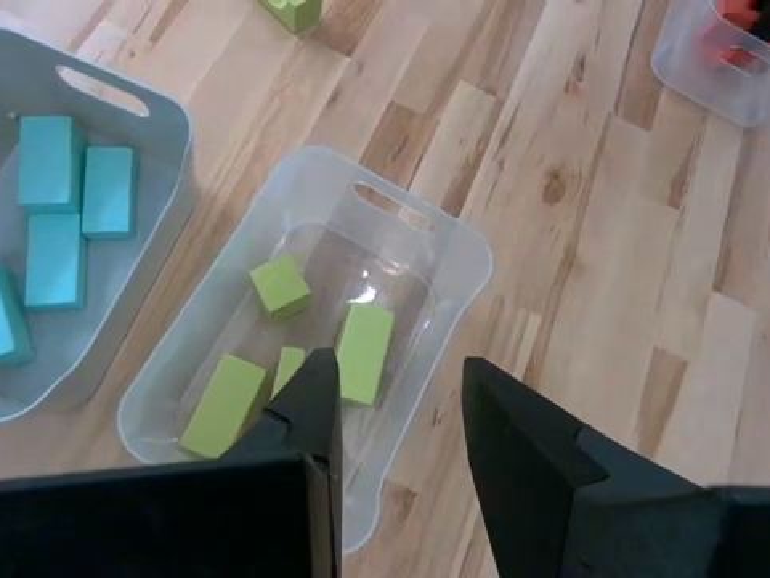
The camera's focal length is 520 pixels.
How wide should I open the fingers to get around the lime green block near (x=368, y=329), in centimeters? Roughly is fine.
3cm
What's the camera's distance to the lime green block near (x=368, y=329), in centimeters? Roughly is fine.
33cm
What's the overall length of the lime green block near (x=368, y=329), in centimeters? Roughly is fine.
6cm
